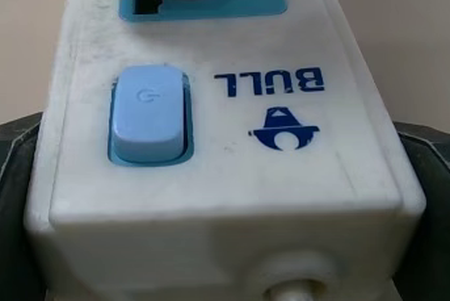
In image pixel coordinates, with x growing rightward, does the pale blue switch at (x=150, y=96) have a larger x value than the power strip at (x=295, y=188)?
no
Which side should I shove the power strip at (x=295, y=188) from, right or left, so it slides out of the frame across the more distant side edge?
right
